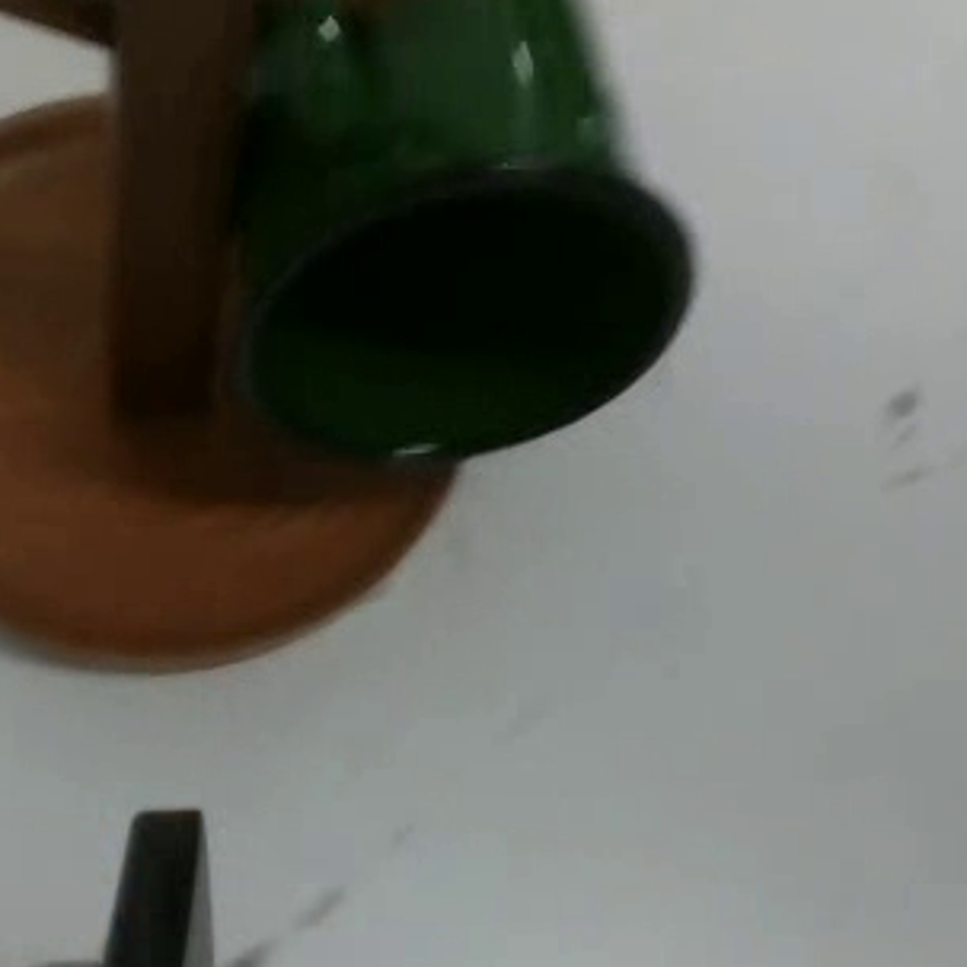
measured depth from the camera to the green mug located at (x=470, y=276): 423mm
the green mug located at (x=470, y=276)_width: 73mm
